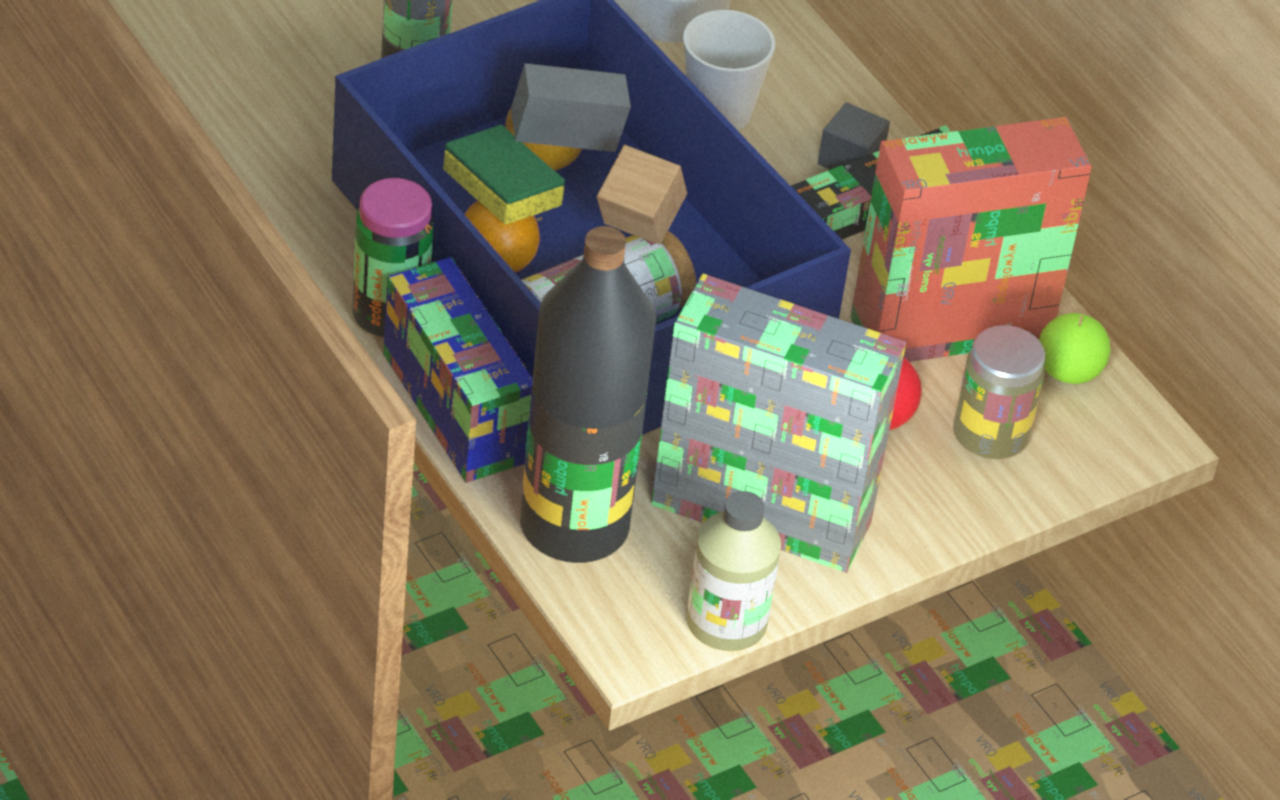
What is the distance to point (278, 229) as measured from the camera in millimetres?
3290

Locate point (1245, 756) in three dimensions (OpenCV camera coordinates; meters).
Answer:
(0.590, 0.347, 3.793)

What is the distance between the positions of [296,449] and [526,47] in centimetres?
72.5

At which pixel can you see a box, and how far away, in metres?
[458, 368], 3.068 metres

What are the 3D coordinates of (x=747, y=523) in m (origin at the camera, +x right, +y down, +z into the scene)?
(0.081, 0.093, 2.930)

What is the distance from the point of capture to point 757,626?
9.849ft

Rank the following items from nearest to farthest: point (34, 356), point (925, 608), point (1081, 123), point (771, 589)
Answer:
1. point (771, 589)
2. point (34, 356)
3. point (1081, 123)
4. point (925, 608)

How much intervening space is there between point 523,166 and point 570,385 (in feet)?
1.189

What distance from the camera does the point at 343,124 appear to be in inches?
128.85

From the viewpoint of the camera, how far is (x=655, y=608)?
303.5 cm

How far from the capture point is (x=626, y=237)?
10.876 ft

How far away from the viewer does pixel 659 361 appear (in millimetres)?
3106

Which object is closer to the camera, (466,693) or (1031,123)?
(1031,123)

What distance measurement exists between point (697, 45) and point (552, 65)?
0.129 metres

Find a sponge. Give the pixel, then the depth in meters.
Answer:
(503, 174), 3.217 meters

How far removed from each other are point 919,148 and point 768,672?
0.930 metres

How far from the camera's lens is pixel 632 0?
3482mm

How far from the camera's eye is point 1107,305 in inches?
147.32

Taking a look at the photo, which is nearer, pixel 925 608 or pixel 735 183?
pixel 735 183
